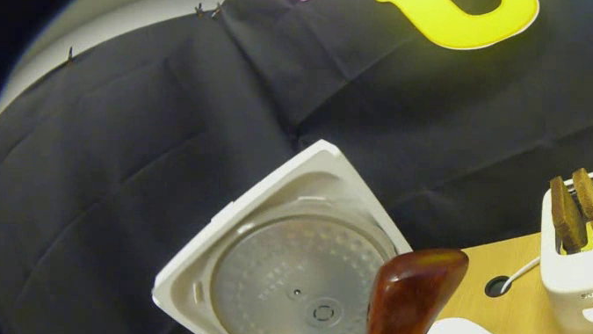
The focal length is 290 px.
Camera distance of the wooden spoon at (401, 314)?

7 cm

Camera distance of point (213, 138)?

84 cm

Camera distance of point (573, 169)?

39 cm

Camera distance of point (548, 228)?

22 cm

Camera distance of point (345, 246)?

23 cm

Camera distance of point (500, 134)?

49 cm

